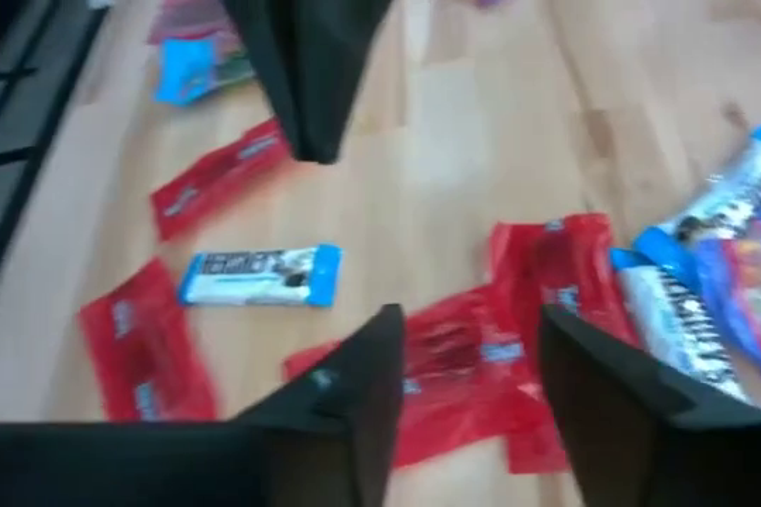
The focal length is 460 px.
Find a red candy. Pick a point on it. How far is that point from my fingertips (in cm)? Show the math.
Where the fingertips would meet: at (484, 327), depth ~ 10.9 cm
Red candy: at (148, 365), depth ~ 23.2 cm
Forward = object depth - fingertip depth = 23.2 - 10.9 = 12.3 cm
Right of the fingertips ~ -15.9 cm
Down from the fingertips ~ 4.1 cm
Distance = sqrt(forward**2 + right**2 + down**2) = sqrt(12.3**2 + (-15.9)**2 + 4.1**2) = 20.5 cm
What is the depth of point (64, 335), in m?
0.258
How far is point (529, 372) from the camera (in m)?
0.193
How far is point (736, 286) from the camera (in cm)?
18.1
